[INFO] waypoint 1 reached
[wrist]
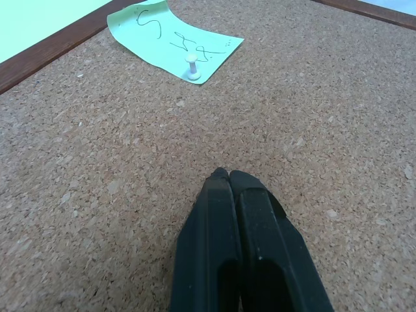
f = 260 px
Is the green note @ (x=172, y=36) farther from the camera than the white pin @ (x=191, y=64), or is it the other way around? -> The green note
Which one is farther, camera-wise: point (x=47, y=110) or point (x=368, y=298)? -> Point (x=47, y=110)
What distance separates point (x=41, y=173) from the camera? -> Around 10.4 centimeters
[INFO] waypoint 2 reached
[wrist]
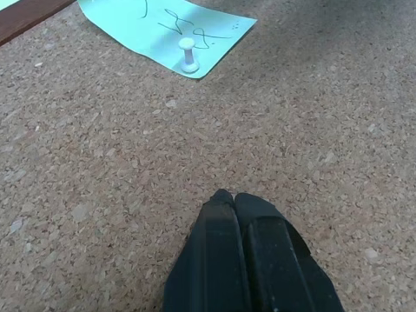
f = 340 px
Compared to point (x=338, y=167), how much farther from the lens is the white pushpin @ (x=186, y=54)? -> Around 2.5 centimeters
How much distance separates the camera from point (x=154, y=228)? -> Around 10.0 centimeters
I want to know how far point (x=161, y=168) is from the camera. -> Around 11.3 centimeters
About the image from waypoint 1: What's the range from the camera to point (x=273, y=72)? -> Around 14.9 centimeters
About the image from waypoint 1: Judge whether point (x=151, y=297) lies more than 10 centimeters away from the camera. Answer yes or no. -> No
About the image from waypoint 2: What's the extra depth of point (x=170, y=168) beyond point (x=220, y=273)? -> Around 5.1 centimeters
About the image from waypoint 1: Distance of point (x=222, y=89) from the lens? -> Around 13.8 centimeters
